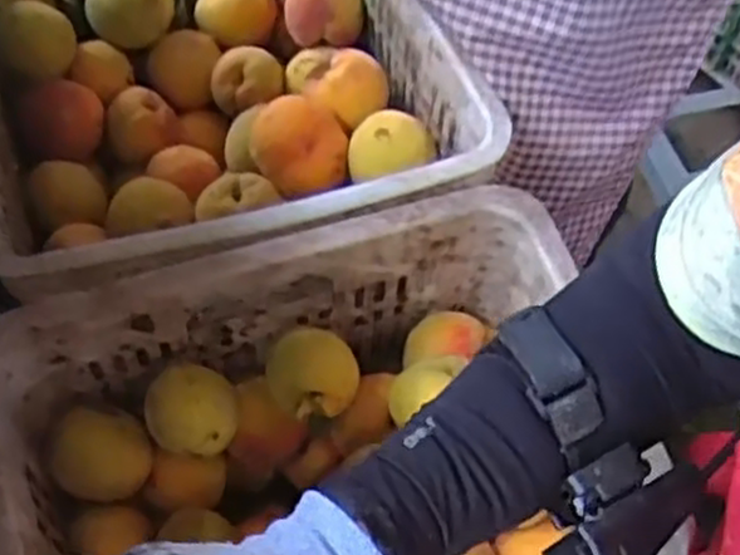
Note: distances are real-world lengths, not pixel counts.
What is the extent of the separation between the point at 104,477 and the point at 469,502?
1.057ft

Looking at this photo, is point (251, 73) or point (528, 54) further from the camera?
point (251, 73)

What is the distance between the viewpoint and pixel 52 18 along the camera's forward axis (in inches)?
30.61

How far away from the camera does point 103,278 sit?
0.573 m

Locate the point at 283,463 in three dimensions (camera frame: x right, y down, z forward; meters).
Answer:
(-0.063, 0.136, 0.662)

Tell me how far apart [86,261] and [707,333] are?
0.359 metres

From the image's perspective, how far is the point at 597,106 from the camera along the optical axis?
69.1cm

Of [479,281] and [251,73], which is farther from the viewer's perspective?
[251,73]

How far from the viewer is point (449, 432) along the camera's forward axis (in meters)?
0.373

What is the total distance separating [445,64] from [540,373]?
1.172 feet

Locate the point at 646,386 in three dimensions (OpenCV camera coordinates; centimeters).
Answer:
(11.7, 4.7, 40.4)

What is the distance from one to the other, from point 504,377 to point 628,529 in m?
0.078

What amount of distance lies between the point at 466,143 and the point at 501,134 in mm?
55

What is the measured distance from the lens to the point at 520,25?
2.105 feet

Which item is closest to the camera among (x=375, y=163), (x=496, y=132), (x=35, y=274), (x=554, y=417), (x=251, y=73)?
(x=554, y=417)

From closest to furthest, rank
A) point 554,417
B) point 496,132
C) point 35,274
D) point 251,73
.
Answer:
1. point 554,417
2. point 35,274
3. point 496,132
4. point 251,73

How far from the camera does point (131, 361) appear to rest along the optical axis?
0.599 metres

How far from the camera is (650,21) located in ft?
2.167

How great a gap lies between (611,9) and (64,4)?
0.458 meters

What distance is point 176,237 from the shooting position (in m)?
0.569

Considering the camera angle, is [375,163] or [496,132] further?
[375,163]

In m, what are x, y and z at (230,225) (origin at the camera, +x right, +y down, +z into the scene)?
(-0.087, -0.031, 0.577)

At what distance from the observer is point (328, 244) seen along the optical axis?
0.573 metres
